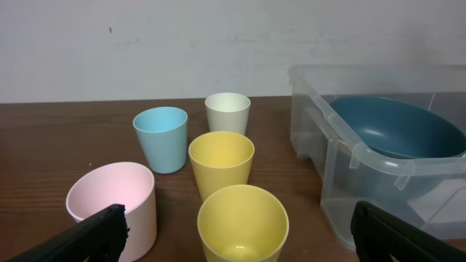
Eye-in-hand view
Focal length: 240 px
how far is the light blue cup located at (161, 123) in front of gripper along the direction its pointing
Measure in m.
around 0.262 metres
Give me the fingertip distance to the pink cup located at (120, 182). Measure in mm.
around 207 millimetres
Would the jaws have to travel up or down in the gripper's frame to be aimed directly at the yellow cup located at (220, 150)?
down
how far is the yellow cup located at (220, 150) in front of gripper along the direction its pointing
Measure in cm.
around 20.4 centimetres
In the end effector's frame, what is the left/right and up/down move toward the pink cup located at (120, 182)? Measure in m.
left by 0.125 metres, then down by 0.092 metres
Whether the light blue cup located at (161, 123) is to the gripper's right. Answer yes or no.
no
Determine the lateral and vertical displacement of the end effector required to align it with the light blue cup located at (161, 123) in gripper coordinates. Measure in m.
left by 0.113 metres, then down by 0.077 metres
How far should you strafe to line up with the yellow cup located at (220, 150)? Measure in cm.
left by 1.8 centimetres
